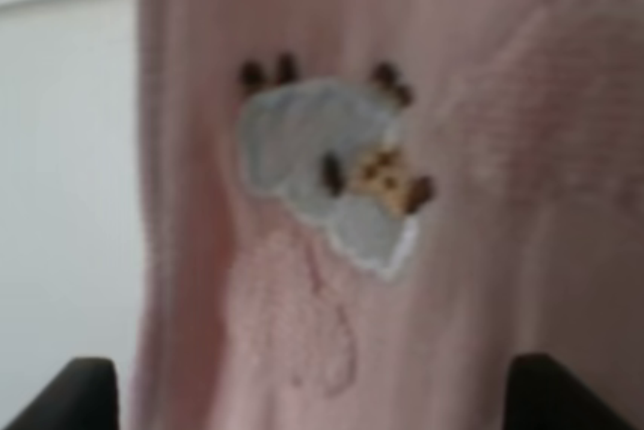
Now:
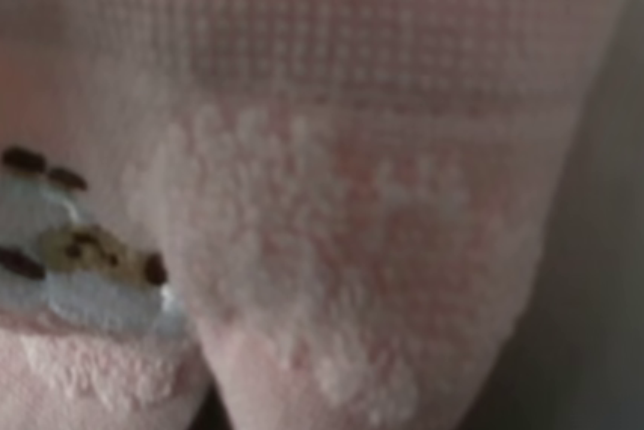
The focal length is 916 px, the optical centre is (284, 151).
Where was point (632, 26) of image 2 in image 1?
out of view
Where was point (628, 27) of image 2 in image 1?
out of view
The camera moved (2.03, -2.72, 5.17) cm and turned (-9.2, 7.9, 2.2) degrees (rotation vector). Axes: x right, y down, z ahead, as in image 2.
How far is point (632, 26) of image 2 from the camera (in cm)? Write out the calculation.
In image 1: out of view, so can't triangulate
Depth by eye ≈ 9.4 cm
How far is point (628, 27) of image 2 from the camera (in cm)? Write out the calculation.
In image 1: out of view, so can't triangulate
Depth by eye ≈ 9.4 cm
